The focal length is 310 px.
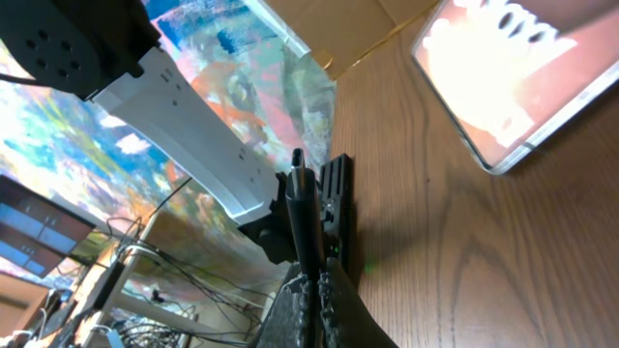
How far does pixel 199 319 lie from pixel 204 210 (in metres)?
1.095

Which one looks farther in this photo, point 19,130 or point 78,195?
point 78,195

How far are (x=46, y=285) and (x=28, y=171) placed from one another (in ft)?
2.436

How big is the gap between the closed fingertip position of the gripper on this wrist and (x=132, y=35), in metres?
0.270

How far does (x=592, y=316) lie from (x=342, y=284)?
274mm

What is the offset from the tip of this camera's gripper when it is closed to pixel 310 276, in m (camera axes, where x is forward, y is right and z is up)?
(-0.008, 0.001, 0.006)

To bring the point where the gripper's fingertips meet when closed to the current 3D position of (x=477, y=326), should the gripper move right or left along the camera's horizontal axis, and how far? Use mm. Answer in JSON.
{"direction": "right", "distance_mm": 158}

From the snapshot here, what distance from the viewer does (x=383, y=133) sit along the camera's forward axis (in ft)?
1.833

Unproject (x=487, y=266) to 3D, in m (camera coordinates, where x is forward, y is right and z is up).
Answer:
(0.309, 0.180, -0.094)

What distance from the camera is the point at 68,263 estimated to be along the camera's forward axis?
5.608 feet

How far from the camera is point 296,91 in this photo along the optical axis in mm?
919

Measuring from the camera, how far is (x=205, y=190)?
135.4cm

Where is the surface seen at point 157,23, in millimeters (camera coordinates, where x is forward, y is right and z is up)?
(812, -390, 388)

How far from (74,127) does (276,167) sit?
2.515 feet

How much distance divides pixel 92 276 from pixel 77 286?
0.729 feet

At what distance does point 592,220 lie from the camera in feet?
0.882

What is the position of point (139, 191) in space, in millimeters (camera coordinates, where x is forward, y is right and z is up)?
(1417, -758, -89)

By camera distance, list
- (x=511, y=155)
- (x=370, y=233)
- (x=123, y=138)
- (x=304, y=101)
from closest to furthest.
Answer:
(x=511, y=155)
(x=370, y=233)
(x=304, y=101)
(x=123, y=138)

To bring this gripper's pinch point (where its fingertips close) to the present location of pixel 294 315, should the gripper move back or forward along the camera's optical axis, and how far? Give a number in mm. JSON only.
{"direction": "back", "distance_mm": 27}

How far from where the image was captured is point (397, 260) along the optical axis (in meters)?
0.390

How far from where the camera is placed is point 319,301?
74 mm

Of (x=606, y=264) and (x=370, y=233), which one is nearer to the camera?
(x=606, y=264)

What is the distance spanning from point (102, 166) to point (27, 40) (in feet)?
4.188

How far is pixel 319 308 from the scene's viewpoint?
72 mm

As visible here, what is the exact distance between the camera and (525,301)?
0.888ft

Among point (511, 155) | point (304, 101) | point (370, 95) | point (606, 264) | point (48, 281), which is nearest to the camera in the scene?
point (606, 264)

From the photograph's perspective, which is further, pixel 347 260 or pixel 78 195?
pixel 78 195
